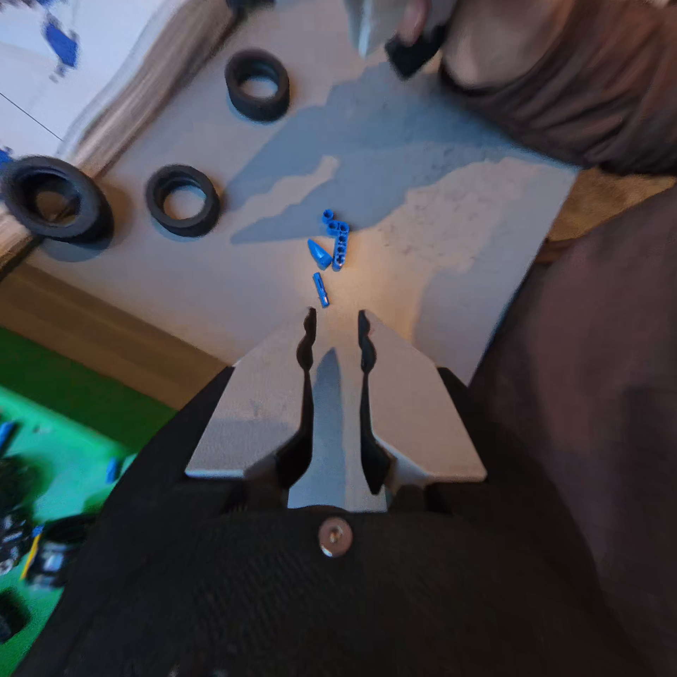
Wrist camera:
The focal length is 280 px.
<question>What depth would a depth sensor at the camera report for the spot at (367, 389)? Use cm. Reply in plain English.</question>
<answer>Roughly 8.7 cm.</answer>
<question>ok so the spot at (435, 46) and the spot at (340, 80), which one is further away from the camera in this shot
Reply in plain English.</question>
<answer>That would be the spot at (340, 80).</answer>
<question>I want to know how far the spot at (144, 211) is from the spot at (506, 267). Use cm. Reply in plain English.</question>
<answer>Looks like 26.9 cm.</answer>
<question>From this vantage point, how far off is the spot at (144, 211)? Use cm. Reply in plain English.</question>
<answer>Somewhere near 18.9 cm.</answer>
